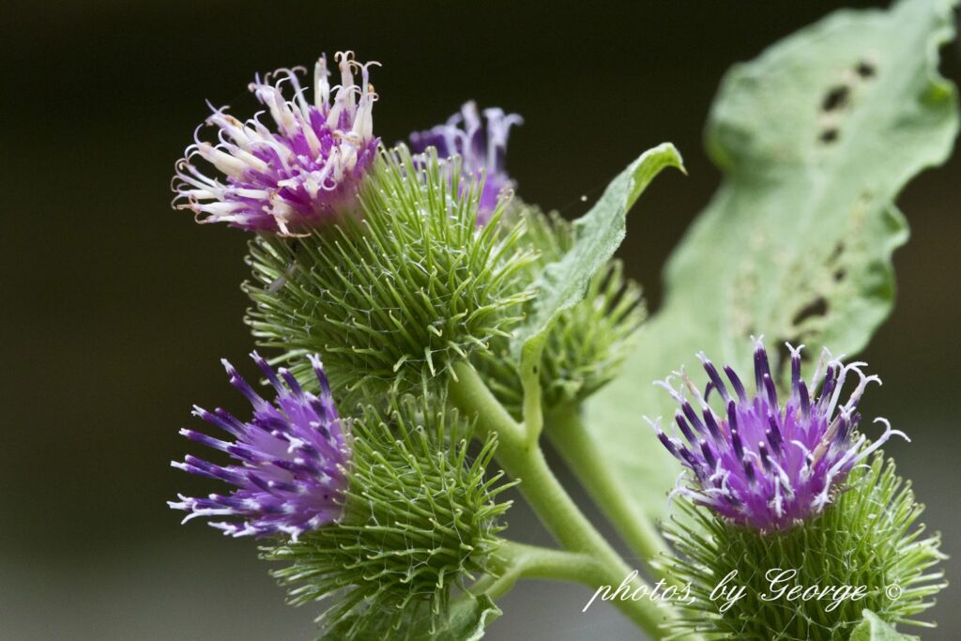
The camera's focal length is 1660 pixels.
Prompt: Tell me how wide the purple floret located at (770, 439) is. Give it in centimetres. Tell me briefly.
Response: Something like 1.5 centimeters.

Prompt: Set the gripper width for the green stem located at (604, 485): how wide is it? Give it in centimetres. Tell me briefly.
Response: Approximately 0.3 centimeters.

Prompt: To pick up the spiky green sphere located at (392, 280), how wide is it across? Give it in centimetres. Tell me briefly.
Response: My estimate is 2.1 centimeters.

